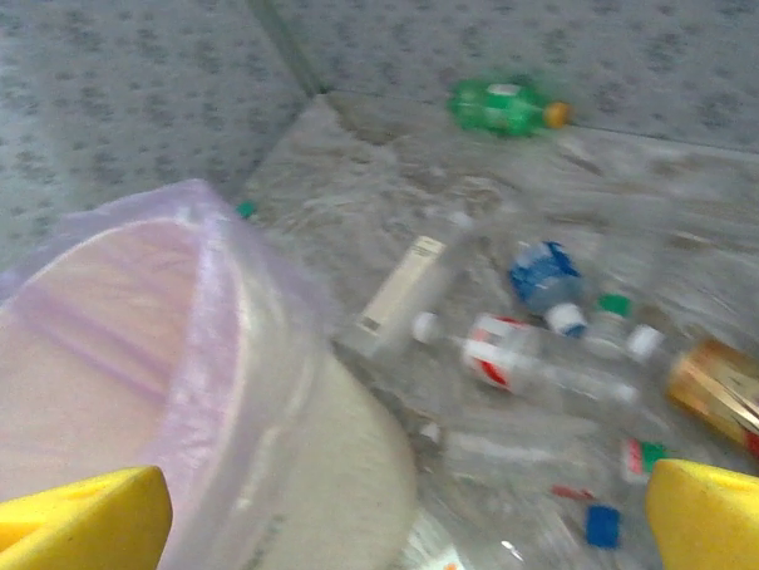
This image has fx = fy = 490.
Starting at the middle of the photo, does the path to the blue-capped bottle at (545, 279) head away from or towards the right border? towards
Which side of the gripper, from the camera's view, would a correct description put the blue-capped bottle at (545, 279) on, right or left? right
